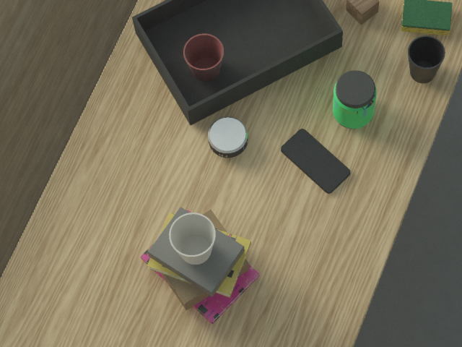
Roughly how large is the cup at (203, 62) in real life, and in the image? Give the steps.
True span ≈ 10.2 cm
Edges: (203, 34), (203, 81)
Apparent span = 81 − 34 = 47 px
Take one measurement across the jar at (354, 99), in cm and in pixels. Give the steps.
True span ≈ 8.6 cm
Edges: (333, 97), (374, 101)
Apparent span = √((374 − 333)² + (101 − 97)²) = 41 px
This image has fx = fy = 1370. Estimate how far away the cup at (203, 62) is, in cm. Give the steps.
Distance from the camera = focal length × true span ÷ apparent span = 1370 × 10.2 ÷ 47 = 297.3 cm
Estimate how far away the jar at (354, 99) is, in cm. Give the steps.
Distance from the camera = focal length × true span ÷ apparent span = 1370 × 8.6 ÷ 41 = 287.4 cm
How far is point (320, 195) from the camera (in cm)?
289.9
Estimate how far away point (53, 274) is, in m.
2.862
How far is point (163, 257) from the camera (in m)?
2.745
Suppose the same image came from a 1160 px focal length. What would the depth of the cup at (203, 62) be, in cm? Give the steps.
Distance from the camera = focal length × true span ÷ apparent span = 1160 × 10.2 ÷ 47 = 251.7 cm
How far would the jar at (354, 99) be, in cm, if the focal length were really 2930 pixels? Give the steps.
Distance from the camera = focal length × true span ÷ apparent span = 2930 × 8.6 ÷ 41 = 614.6 cm
